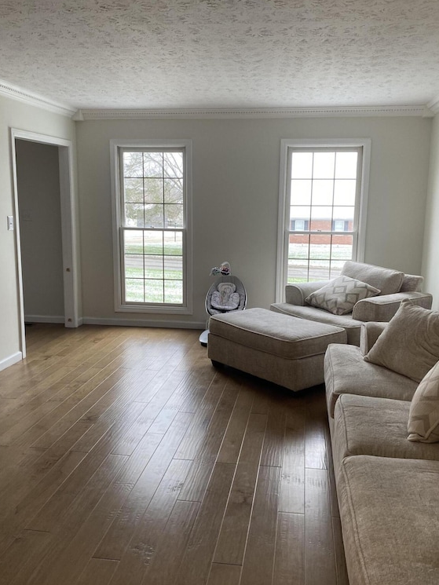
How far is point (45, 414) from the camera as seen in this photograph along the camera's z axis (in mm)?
3588

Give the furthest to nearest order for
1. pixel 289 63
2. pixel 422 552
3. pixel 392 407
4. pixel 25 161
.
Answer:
pixel 25 161 → pixel 289 63 → pixel 392 407 → pixel 422 552

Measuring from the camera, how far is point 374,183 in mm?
5526

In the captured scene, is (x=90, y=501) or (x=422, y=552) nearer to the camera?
(x=422, y=552)

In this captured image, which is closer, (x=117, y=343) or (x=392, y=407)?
(x=392, y=407)

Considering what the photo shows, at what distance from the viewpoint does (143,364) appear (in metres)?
4.75

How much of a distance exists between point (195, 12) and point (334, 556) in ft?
9.38

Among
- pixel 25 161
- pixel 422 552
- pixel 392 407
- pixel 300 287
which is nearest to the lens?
pixel 422 552

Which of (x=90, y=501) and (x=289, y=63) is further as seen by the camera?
(x=289, y=63)

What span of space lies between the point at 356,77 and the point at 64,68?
7.95ft

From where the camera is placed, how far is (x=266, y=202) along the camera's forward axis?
5.77m

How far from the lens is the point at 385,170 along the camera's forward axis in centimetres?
549

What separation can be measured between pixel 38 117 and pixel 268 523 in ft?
15.0

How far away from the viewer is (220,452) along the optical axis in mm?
3037

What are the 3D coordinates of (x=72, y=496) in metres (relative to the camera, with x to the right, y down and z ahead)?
(-0.76, 1.06, 2.55)

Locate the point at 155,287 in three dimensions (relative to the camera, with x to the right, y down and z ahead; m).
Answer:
(-0.82, -0.06, 6.25)

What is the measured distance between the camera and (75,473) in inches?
110

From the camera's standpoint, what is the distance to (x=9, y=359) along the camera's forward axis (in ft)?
15.4

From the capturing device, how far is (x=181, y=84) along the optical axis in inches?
176

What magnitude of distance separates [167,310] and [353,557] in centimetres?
484

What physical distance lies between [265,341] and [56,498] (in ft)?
6.71

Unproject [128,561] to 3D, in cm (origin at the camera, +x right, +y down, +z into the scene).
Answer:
(-39, 114, 210)

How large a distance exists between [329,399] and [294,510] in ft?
2.36
